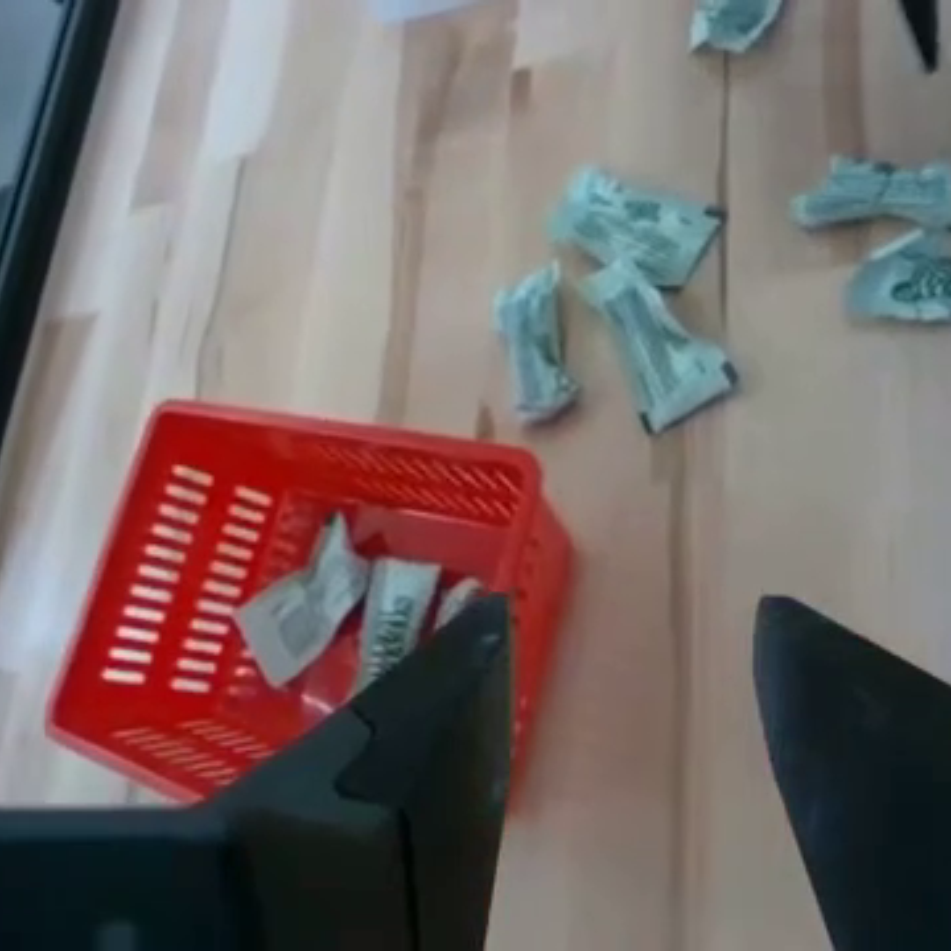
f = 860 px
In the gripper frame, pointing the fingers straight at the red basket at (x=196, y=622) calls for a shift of 138 mm to the left and 93 mm down.
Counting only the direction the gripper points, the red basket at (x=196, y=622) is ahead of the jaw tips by 168 mm.
